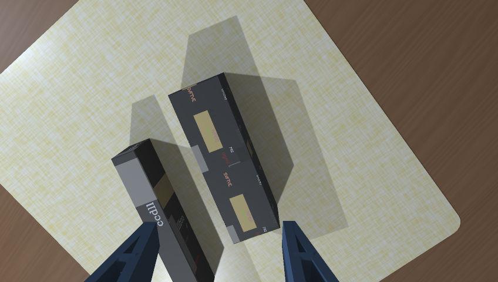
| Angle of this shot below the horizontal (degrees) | 77 degrees |
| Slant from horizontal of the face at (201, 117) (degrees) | 0 degrees |
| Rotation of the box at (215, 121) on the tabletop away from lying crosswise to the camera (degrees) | 68 degrees |
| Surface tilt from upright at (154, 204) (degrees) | 90 degrees |
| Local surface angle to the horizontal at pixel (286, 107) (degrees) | 0 degrees |
